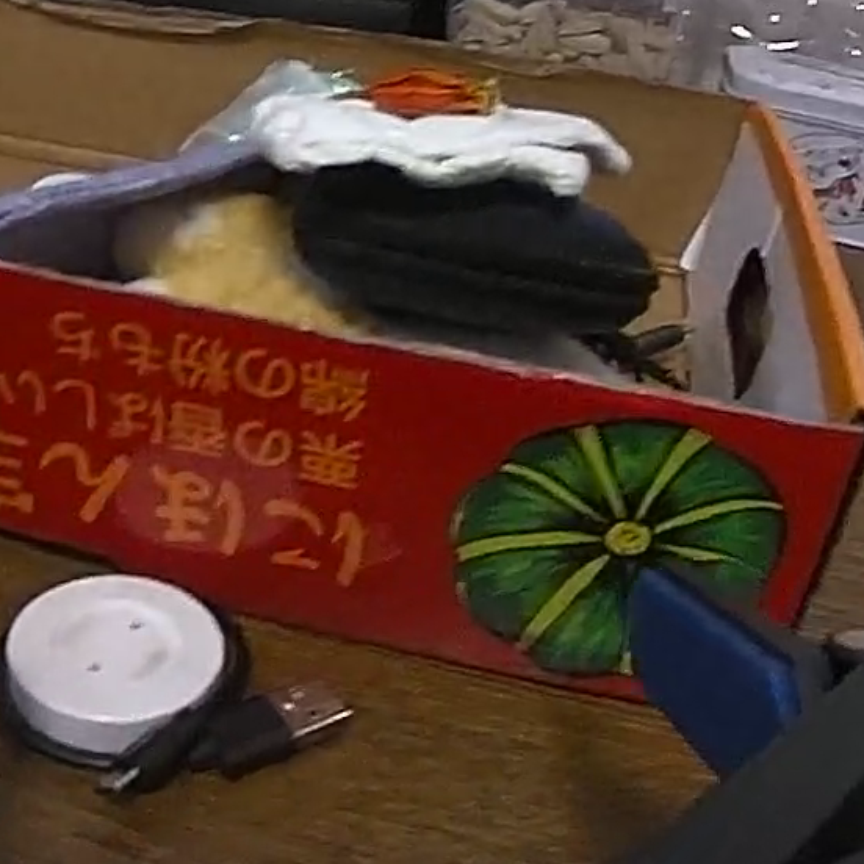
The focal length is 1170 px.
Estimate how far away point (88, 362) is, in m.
0.214
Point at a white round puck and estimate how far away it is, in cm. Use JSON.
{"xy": [105, 655], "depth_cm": 20.8}
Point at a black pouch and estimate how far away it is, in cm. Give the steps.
Location: (514, 259)
Endpoints: (294, 230), (656, 274)
Size in pixels = √((656 - 294)² + (274 - 230)²) = 365 px
Real size ≈ 7.1 cm
Depth = focal length × real size / size in pixels = 1170 × 7.1 / 365 = 22.8 cm
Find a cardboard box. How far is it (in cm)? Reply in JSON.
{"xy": [418, 498], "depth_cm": 20.8}
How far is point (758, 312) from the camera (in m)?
0.286
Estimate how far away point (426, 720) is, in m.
0.211
